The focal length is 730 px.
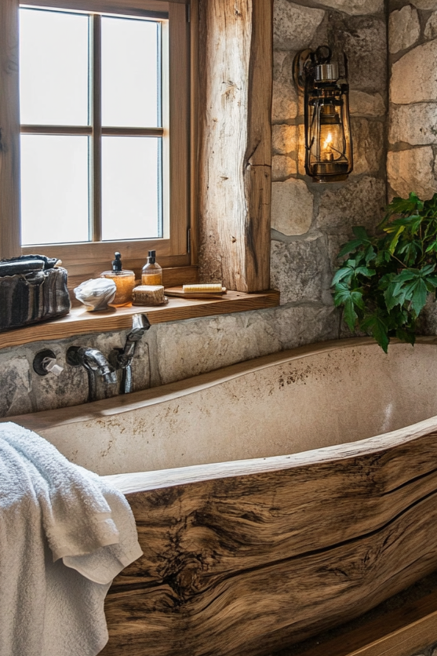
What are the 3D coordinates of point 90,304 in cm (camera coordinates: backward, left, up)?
(-224, 39, 7)

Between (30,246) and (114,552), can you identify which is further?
(30,246)

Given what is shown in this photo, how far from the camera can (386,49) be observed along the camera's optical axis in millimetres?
2736

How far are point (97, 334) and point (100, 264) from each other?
1.16ft

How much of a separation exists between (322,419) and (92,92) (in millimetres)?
1348

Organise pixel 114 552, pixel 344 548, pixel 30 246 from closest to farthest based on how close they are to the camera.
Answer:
pixel 114 552 < pixel 344 548 < pixel 30 246

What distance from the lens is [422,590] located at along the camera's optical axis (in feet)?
6.27

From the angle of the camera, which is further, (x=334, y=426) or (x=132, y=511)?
(x=334, y=426)

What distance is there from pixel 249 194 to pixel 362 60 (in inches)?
28.7

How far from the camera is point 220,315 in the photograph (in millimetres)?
2477

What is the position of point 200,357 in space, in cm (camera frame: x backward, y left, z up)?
(-246, 6, -10)

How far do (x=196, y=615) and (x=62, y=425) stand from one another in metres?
0.75

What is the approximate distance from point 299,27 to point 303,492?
170 centimetres

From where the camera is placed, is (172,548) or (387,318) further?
(387,318)

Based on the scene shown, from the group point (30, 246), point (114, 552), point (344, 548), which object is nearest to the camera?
point (114, 552)

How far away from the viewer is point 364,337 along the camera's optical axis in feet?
8.91

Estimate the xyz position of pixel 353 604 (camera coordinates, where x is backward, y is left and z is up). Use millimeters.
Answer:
(-1707, -306, -623)

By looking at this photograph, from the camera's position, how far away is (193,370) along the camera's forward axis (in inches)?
96.5

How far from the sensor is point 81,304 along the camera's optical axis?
2377 millimetres

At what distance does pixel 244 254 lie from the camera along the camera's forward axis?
2512 millimetres

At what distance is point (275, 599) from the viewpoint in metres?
1.54

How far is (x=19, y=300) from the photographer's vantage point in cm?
201

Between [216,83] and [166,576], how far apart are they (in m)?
1.74
